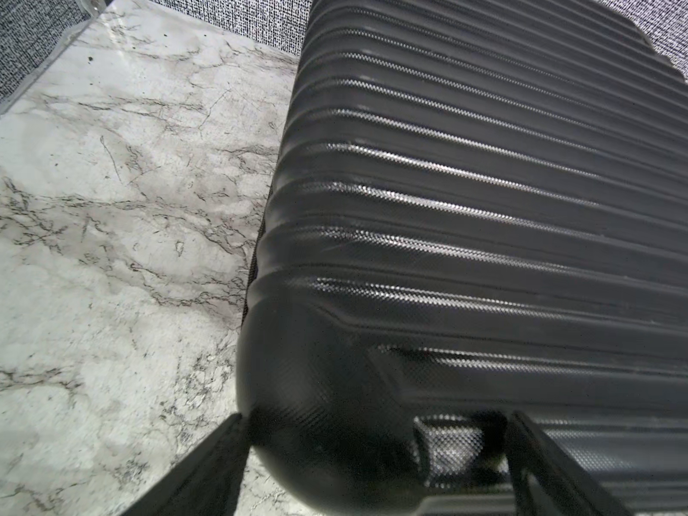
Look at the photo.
Say which is nearer to the lens: the point at column 85, row 326 or the point at column 468, row 58.
Answer: point at column 468, row 58
Is it the case that the point at column 117, row 100 is closer to the camera than the point at column 108, row 311? True or false?
Answer: false
Which of the point at column 158, row 411 and the point at column 246, row 417 is at the greater distance from the camera?
Answer: point at column 158, row 411
